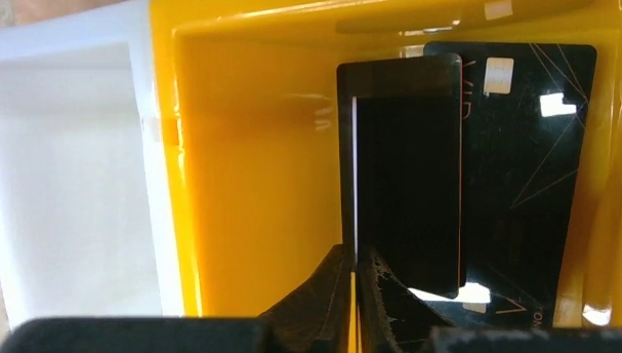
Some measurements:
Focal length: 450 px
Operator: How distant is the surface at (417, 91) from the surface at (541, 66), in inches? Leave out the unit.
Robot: 1.6
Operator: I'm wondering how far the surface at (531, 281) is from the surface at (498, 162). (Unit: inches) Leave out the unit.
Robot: 1.7
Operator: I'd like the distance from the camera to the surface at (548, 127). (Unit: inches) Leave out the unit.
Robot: 5.2
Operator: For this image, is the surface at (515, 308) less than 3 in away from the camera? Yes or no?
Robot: no
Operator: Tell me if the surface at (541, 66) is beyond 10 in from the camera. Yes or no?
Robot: no
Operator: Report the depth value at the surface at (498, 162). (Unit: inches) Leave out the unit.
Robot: 5.6
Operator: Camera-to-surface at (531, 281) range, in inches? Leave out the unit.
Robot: 5.6
